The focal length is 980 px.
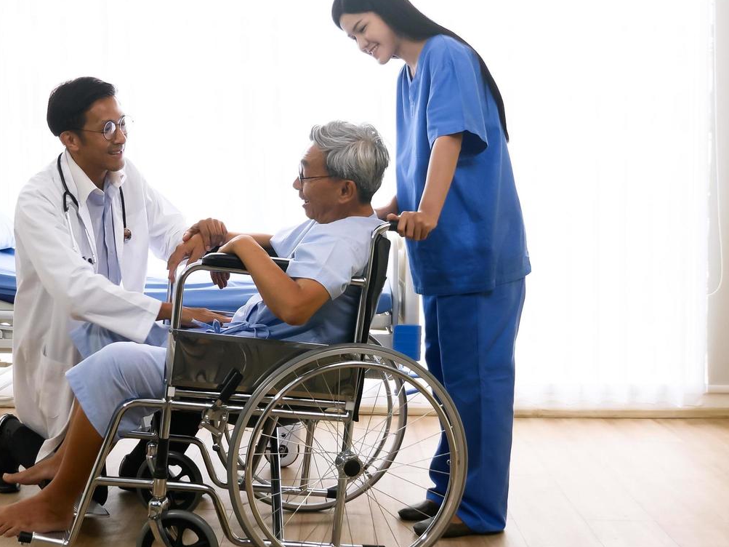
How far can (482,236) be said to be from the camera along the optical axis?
2216 millimetres

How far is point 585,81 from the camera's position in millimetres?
3577

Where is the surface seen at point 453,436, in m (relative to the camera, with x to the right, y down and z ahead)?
(0.17, 0.31, 1.90)

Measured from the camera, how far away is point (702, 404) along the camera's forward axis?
3.71 m

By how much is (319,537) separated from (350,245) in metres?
0.74

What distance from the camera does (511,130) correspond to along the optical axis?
358 centimetres

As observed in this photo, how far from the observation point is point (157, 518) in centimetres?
188

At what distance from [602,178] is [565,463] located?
3.63 ft

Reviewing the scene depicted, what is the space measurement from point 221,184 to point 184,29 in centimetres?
58

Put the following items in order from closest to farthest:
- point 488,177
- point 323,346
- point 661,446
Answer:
point 323,346 < point 488,177 < point 661,446

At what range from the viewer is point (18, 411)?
2389mm

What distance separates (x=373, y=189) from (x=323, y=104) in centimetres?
158

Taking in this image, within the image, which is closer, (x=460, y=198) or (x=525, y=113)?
(x=460, y=198)

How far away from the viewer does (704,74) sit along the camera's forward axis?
3603mm

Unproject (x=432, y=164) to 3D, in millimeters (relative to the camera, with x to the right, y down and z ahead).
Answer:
(144, -233, 2103)

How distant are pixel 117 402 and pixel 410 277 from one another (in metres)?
0.97

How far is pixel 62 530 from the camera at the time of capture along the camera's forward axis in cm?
208

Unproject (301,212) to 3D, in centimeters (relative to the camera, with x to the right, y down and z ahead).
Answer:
(-23, -23, 363)

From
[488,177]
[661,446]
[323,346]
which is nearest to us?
[323,346]

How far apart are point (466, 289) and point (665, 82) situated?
175 centimetres

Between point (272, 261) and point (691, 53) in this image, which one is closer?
point (272, 261)

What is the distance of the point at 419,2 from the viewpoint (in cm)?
355

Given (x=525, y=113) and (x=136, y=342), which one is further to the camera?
(x=525, y=113)
